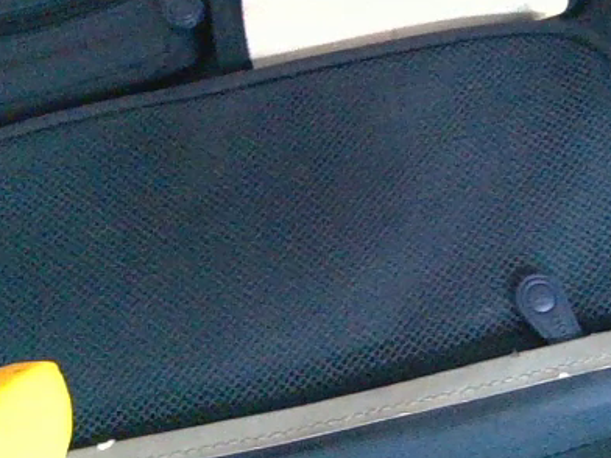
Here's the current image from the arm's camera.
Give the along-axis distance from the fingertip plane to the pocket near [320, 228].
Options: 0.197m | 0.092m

0.092m

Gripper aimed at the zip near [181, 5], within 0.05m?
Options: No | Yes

No

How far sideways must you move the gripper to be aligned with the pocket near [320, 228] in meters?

Left 0.015m.

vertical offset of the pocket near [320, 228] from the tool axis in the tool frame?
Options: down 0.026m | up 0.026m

down 0.026m

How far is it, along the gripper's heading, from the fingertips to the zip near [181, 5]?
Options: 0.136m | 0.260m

0.136m

